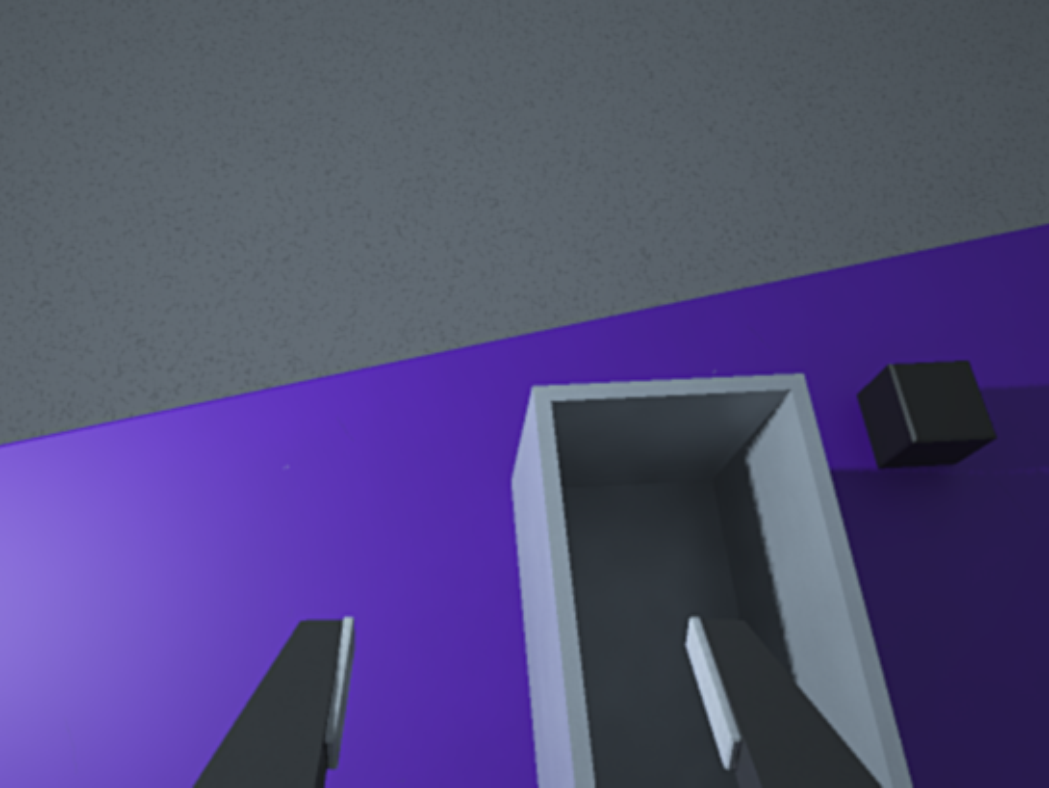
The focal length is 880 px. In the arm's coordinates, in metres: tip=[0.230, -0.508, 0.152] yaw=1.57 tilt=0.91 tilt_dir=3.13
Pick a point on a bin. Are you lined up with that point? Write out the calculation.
Bin: pixel (672, 551)
Where the gripper would land if lowered vertically: (481, 710)
Gap right in the image ≈ 0.066 m
Gap up in the image ≈ 0.049 m
Image right, in the arm's axes = (cos(yaw), sin(yaw)) = (cos(1.57), sin(1.57)) = (0.001, 1.000)
Image up, in the arm's axes = (-sin(yaw), cos(yaw)) = (-1.000, 0.001)
Move = gap right × image right + gap up × image up = 0.066 × (0.001, 1.000) + 0.049 × (-1.000, 0.001) = (-0.049, 0.066) m
Goal = tip + move = (0.230, -0.508) + (-0.049, 0.066) = (0.181, -0.442) m
Distance to move = √((-0.049)² + 0.066²) = 0.082 m
Lined up (within 0.02 m)? 0.082 ≥ 0.02, so no
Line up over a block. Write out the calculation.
Block: pixel (924, 415)
Where the gripper would land if lowered vertically: (481, 710)
Gap right in the image ≈ 0.150 m
Gap up in the image ≈ 0.089 m
Image right, in the arm's axes = (cos(yaw), sin(yaw)) = (cos(1.57), sin(1.57)) = (0.001, 1.000)
Image up, in the arm's axes = (-sin(yaw), cos(yaw)) = (-1.000, 0.001)
Move = gap right × image right + gap up × image up = 0.150 × (0.001, 1.000) + 0.089 × (-1.000, 0.001) = (-0.089, 0.150) m
Goal = tip + move = (0.230, -0.508) + (-0.089, 0.150) = (0.141, -0.358) m
Distance to move = √((-0.089)² + 0.150²) = 0.174 m
Lined up already (within 0.02 m)? 0.174 ≥ 0.02, so no
